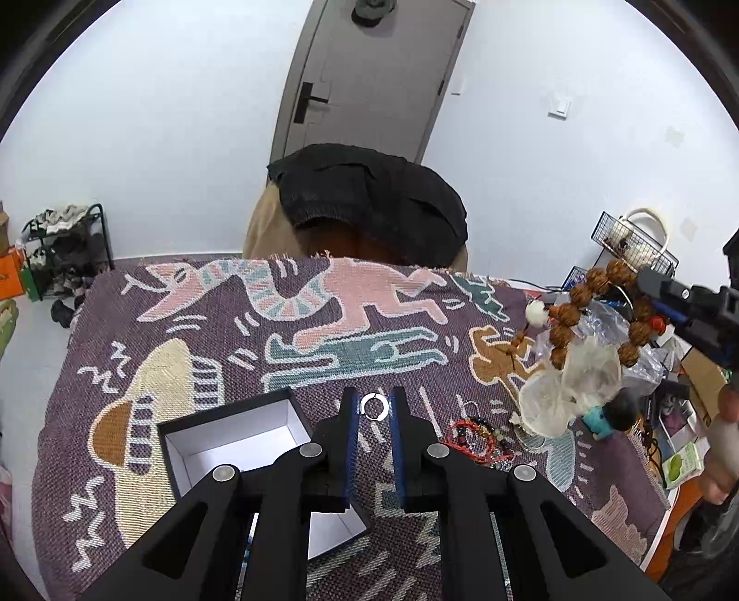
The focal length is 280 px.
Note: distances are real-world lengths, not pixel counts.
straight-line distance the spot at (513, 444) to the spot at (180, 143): 169.0 cm
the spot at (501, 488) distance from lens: 6.5 cm
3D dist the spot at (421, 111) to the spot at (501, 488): 180.8 cm
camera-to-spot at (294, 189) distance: 48.4 cm
